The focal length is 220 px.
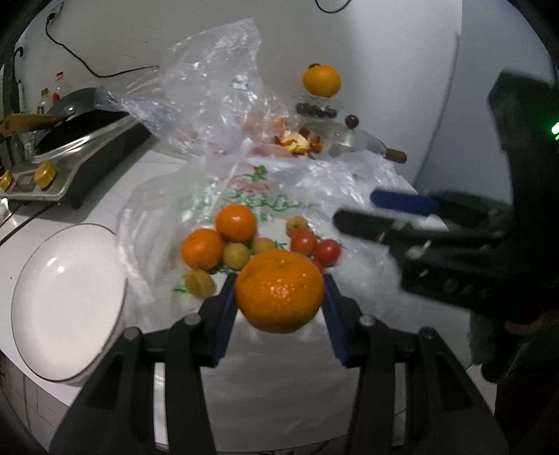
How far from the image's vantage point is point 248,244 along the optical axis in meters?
0.21

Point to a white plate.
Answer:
(66, 308)

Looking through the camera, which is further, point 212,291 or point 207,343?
point 212,291

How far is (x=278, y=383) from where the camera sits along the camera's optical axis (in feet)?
0.42

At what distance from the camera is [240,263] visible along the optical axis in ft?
0.63

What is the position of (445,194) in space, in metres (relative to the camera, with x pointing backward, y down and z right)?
(-0.127, -0.025, 0.128)

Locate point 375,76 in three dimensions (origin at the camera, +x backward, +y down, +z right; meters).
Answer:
(-0.508, -0.478, 0.309)

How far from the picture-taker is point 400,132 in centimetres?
64.2

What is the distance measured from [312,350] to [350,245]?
0.13 metres

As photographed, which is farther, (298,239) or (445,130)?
(445,130)

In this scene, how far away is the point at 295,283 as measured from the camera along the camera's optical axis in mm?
91

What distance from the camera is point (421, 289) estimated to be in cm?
7.4

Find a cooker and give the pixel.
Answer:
(70, 154)

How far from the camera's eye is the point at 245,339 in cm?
15.2

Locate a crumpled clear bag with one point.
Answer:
(210, 88)

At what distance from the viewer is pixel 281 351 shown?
149 millimetres

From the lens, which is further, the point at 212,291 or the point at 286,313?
the point at 212,291

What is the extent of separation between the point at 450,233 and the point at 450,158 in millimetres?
593

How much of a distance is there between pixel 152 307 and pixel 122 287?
0.06 meters

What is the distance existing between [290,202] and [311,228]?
0.132ft
